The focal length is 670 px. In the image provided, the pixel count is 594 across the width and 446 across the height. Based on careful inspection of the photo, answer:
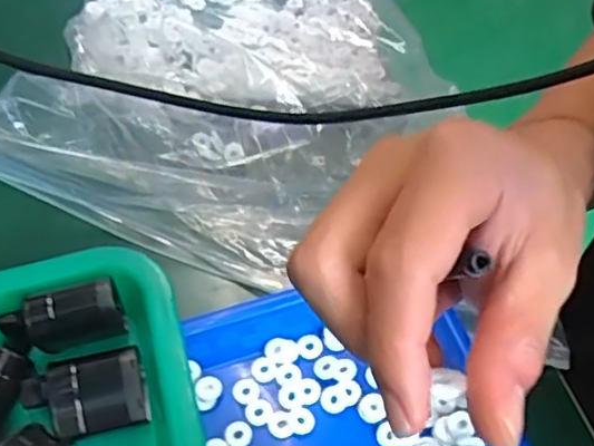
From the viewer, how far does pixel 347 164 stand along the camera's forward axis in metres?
0.43

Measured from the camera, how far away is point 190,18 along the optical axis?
55.1 cm

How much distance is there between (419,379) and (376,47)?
374 millimetres

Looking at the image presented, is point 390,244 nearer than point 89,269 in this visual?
Yes

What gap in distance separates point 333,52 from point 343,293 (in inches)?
13.83

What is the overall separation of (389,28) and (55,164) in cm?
25.9

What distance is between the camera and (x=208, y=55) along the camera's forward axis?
513 mm

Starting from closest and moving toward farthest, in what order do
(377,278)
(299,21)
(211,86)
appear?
(377,278) < (211,86) < (299,21)

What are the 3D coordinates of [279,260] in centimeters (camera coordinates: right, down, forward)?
(-1.1, 2.2, 39.1)

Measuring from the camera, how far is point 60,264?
1.087ft

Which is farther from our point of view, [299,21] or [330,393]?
[299,21]

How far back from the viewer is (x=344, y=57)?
500 millimetres

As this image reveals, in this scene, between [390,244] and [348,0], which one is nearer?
[390,244]

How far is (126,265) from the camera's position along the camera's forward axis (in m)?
0.33

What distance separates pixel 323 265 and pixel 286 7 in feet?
1.31

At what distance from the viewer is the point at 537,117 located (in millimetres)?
277

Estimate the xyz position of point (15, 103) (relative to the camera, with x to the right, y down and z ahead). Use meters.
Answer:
(-0.165, -0.070, 0.390)

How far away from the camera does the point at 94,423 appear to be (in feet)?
1.11

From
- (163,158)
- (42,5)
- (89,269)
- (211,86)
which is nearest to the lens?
(89,269)

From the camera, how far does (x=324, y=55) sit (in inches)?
19.68

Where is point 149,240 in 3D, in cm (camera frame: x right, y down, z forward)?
(-9.2, 1.1, 41.5)

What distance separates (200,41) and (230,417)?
29.8 centimetres

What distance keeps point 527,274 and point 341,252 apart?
0.05 metres
